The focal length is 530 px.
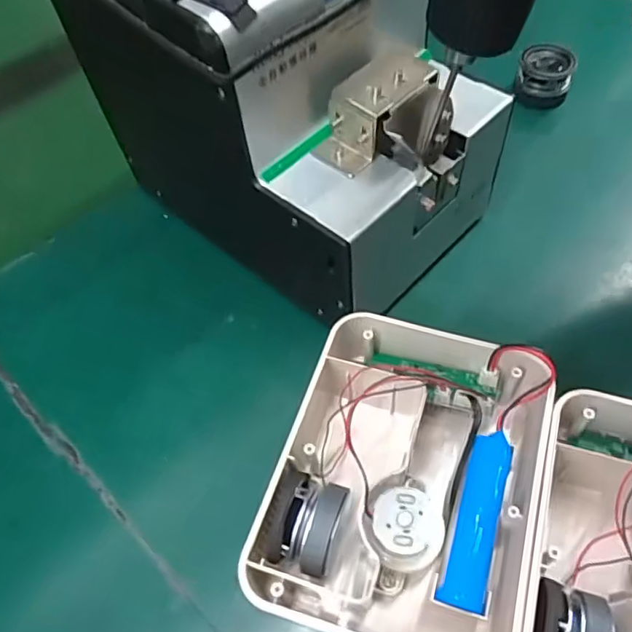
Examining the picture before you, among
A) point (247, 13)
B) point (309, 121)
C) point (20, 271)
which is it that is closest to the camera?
point (247, 13)

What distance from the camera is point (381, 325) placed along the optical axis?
0.247 meters

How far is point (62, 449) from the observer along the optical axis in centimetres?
26.7

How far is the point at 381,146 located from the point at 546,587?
194 mm

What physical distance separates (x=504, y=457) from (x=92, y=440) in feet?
0.646

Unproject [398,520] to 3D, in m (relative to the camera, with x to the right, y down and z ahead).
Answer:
(0.032, 0.078, 0.197)

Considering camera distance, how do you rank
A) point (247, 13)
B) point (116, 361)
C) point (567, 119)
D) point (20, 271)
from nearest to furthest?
point (247, 13) < point (116, 361) < point (20, 271) < point (567, 119)

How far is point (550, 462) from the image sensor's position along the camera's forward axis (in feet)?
0.691

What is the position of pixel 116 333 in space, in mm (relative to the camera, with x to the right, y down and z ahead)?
(-107, 10, 299)

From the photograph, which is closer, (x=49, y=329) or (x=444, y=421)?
(x=444, y=421)

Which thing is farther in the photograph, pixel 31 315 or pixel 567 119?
pixel 567 119

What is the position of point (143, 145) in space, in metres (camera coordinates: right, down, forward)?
(-0.098, -0.097, 0.320)

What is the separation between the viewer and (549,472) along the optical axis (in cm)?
20.9

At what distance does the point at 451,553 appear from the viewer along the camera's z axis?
200 millimetres

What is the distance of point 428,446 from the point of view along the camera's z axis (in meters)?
0.246

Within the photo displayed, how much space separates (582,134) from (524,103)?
0.160 ft

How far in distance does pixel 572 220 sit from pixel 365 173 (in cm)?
22.9

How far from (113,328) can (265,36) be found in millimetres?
172

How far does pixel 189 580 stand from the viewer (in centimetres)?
22.4

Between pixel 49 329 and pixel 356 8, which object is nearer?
pixel 356 8

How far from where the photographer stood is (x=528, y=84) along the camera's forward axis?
1.212 ft

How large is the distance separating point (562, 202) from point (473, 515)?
273 millimetres

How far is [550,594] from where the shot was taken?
0.185 m
